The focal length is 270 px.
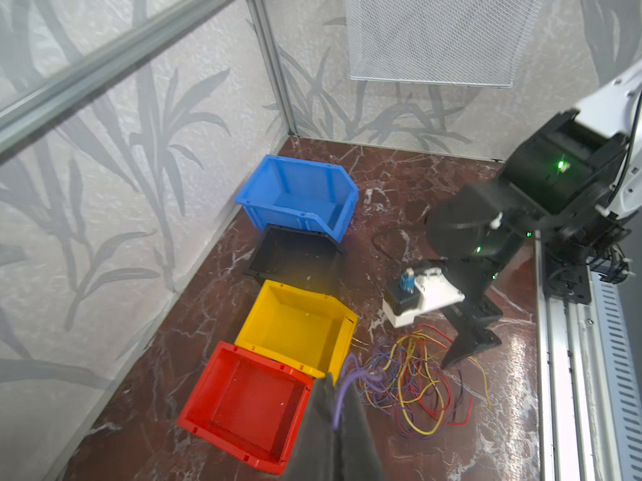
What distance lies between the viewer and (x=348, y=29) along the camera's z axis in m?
0.62

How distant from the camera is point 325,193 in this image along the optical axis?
0.70 m

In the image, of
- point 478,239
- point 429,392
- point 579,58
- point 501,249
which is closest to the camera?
point 478,239

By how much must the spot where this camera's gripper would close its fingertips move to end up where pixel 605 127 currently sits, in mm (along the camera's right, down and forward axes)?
(246, -143, 129)

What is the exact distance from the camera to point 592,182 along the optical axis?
22.6 cm

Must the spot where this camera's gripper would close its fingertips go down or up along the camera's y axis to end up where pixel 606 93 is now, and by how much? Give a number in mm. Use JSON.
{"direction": "up", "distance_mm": 174}

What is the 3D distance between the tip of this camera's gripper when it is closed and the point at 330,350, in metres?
0.43

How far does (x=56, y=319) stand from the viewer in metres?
0.47

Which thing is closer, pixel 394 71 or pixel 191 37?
pixel 191 37

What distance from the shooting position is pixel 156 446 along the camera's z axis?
47.0 centimetres

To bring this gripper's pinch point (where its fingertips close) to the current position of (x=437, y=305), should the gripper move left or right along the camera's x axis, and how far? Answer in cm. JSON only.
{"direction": "right", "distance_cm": 13.2}

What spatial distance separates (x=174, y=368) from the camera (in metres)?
0.54

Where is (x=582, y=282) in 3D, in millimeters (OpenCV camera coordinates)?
(483, 73, 473)

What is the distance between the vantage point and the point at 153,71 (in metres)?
0.53

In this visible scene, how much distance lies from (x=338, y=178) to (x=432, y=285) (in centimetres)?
39.2

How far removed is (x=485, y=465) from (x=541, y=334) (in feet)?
0.74

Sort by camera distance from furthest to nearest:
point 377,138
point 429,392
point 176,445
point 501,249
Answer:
1. point 377,138
2. point 176,445
3. point 429,392
4. point 501,249

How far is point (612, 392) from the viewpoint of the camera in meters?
0.39

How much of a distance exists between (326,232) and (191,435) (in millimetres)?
407

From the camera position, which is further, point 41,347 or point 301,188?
point 301,188

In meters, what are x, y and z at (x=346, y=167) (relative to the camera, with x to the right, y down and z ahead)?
(0.075, -0.199, 0.779)

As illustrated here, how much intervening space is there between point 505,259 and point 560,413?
0.953 feet

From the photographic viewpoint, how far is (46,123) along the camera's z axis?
1.344 feet

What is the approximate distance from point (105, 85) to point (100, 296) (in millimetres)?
345

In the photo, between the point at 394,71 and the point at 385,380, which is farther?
the point at 394,71

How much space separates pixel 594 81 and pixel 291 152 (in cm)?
75.0

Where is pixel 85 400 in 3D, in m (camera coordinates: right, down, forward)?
(-0.440, 0.280, 0.530)
